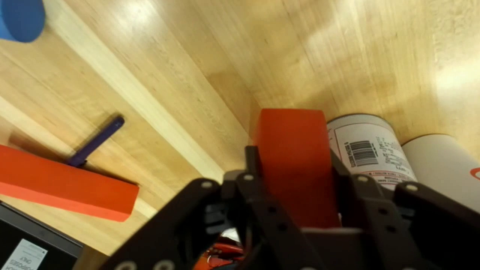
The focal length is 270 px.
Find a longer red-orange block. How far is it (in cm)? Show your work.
Location: (68, 183)
Endpoints: (58, 208), (70, 166)
Apparent span = √((70 − 58)² + (208 − 166)²) = 44 px
Physical span ≈ 4.6 cm
Depth = focal length × physical span ÷ apparent span = 270 × 4.6 ÷ 44 = 28.2 cm
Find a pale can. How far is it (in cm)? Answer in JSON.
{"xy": [369, 147], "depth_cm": 21.0}
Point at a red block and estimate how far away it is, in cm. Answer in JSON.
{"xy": [300, 183], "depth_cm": 13.9}
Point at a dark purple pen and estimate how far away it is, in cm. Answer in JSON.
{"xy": [97, 141], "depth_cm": 27.5}
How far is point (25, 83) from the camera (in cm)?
24.2
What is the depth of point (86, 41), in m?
0.208
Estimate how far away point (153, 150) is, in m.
0.291
